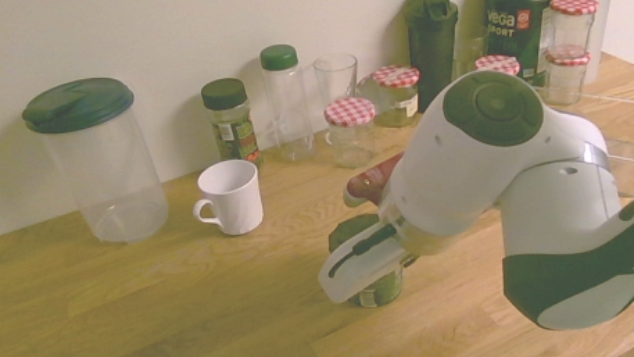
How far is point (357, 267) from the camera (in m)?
0.492
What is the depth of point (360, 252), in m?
0.480
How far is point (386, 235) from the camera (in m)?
0.495
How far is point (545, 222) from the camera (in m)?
0.407
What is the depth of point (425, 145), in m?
0.415
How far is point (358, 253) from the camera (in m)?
0.479
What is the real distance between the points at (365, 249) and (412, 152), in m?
0.103
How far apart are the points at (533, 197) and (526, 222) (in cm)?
2.1
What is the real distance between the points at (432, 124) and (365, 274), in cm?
16.7
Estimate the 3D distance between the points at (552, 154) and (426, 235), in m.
0.129
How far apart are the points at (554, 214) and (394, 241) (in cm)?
16.1
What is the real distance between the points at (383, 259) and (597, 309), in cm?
19.2
